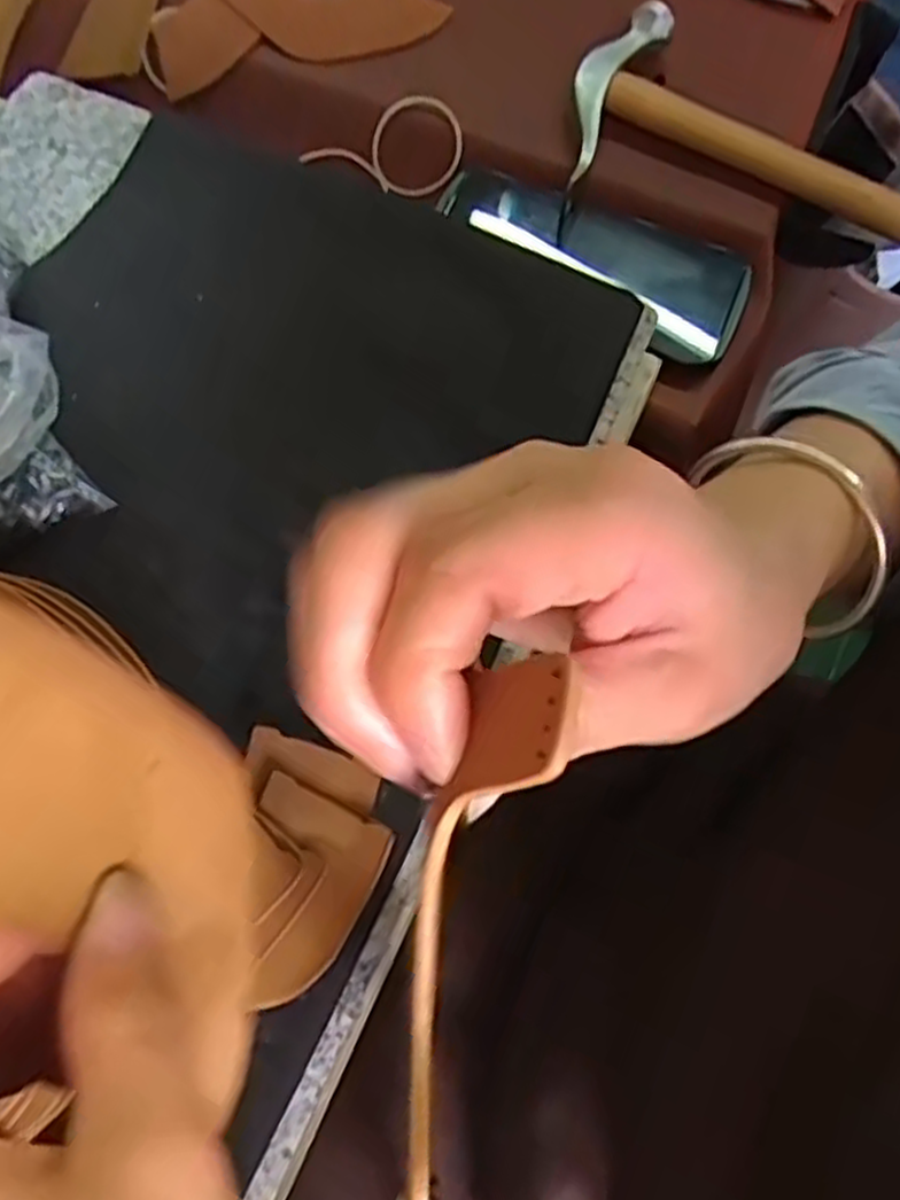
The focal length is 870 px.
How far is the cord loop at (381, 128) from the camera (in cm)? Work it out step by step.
Edge pixels: (417, 94), (417, 199)
Real size ~ 5.7 cm
Size in pixels = 199 - 94 = 105 px
Depth = focal length * real size / size in pixels = 870 * 5.7 / 105 = 47.2 cm
